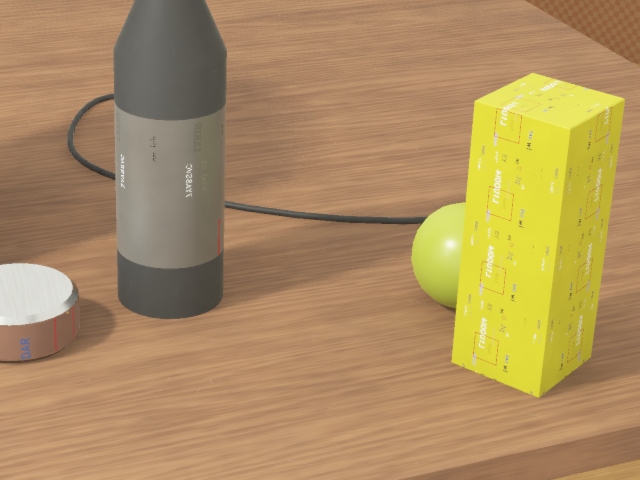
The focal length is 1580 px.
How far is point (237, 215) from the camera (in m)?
1.269
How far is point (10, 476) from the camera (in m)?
0.933
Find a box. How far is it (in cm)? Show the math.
Location: (535, 230)
Endpoints: (512, 386), (552, 79)
Size in the image = sqrt((552 - 512)^2 + (386 - 79)^2) = 310 px
Real size: about 20.3 cm
Depth = focal length * real size / size in the image = 1580 * 20.3 / 310 = 103.5 cm
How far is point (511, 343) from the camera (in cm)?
103.4
